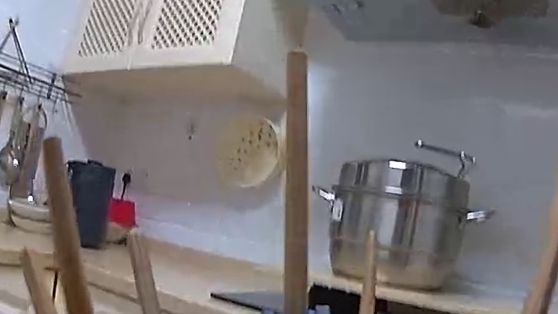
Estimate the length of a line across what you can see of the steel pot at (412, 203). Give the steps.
Physical size ≈ 26.8 cm
Edge pixels: (329, 244), (468, 203)
Apparent size = √((468 − 329)² + (244 − 203)²) = 145 px
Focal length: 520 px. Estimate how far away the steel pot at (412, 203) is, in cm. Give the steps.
Depth = focal length × physical size ÷ apparent size = 520 × 26.8 ÷ 145 = 96.1 cm
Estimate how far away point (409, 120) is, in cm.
125.0
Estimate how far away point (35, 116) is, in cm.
147.5
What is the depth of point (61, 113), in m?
1.56
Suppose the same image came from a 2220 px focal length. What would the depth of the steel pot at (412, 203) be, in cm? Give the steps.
Depth = focal length × physical size ÷ apparent size = 2220 × 26.8 ÷ 145 = 410.3 cm
